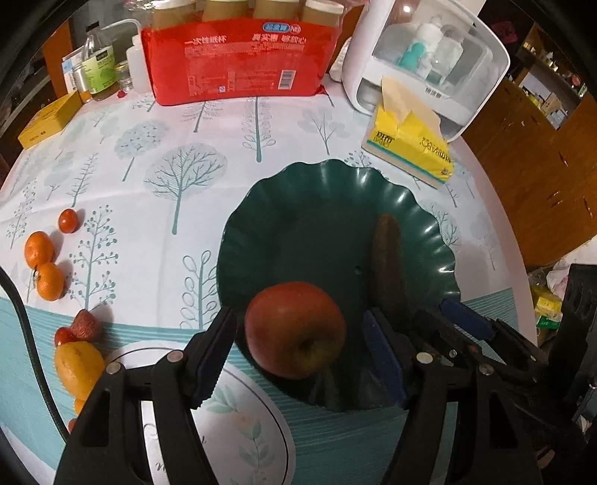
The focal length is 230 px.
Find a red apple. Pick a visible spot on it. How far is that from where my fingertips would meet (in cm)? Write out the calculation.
Where the fingertips would meet: pixel (296, 312), depth ≈ 13.1 cm
Red apple: pixel (295, 328), depth ≈ 12.4 cm
Forward = object depth − fingertip depth = 12.4 − 13.1 = -0.7 cm
Right of the fingertips ≈ -0.1 cm
Down from the fingertips ≈ 0.8 cm
Straight-line distance = √(forward² + right² + down²) = √((-0.7)² + (-0.1)² + 0.8²) = 1.1 cm
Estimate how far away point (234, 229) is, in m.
0.18
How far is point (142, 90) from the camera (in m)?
0.28
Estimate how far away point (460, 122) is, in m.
0.30
